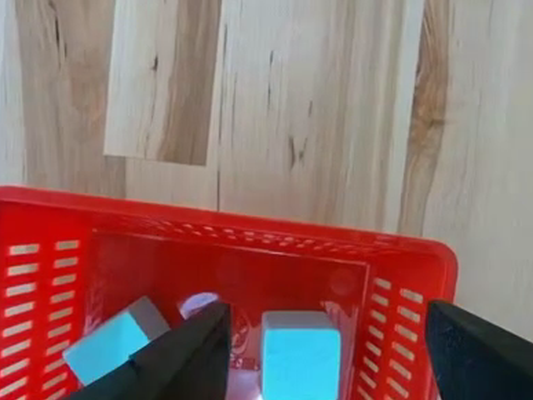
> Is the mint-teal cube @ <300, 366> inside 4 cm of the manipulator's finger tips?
No
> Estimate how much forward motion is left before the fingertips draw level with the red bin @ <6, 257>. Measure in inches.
1.5 in
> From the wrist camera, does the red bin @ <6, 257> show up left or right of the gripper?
Left
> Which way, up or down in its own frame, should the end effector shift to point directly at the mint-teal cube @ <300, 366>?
Down
